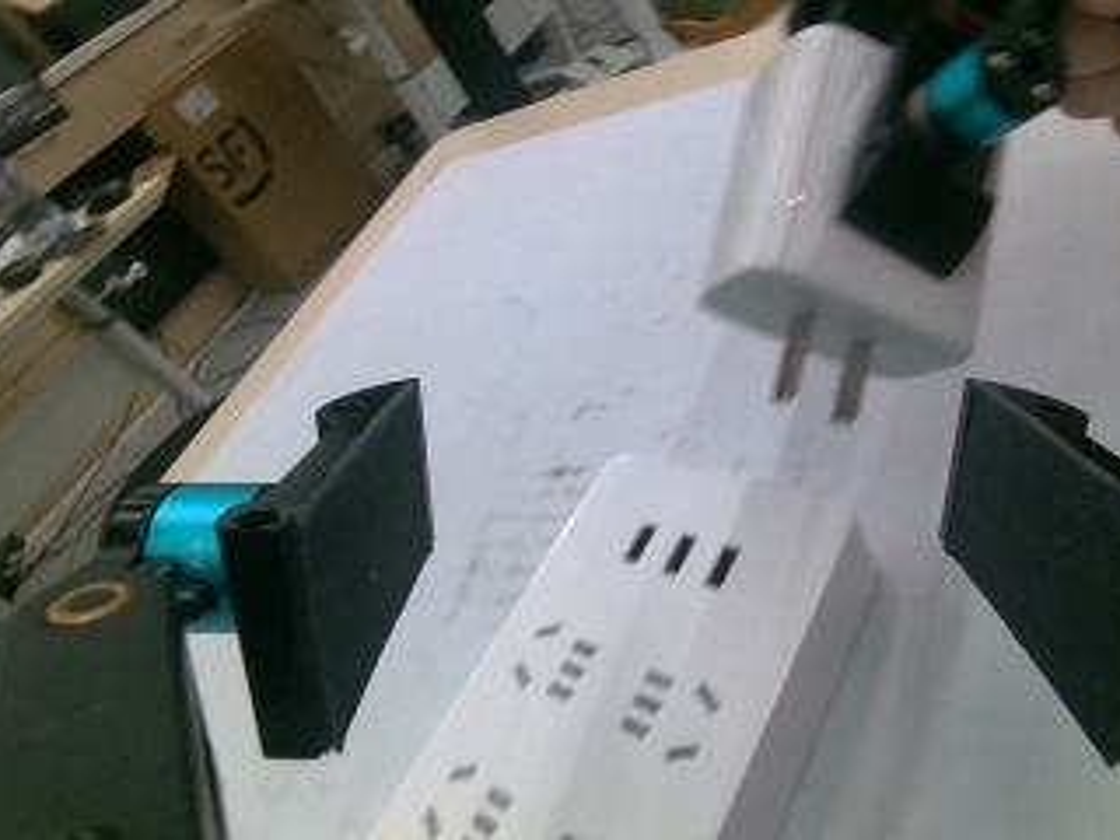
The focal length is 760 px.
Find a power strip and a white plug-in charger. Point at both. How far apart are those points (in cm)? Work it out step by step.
Power strip: pixel (631, 726), depth ≈ 18.4 cm
White plug-in charger: pixel (806, 281), depth ≈ 17.2 cm
Difference in the image plane ≈ 11.3 cm
Depth difference = 18.4 − 17.2 = 1.2 cm
Distance = √(difference in the image plane² + depth difference²) = √(11.3² + 1.2²) = 11.4 cm
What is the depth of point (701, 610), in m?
0.198
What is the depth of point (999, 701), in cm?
18.1
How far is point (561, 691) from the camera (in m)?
0.200
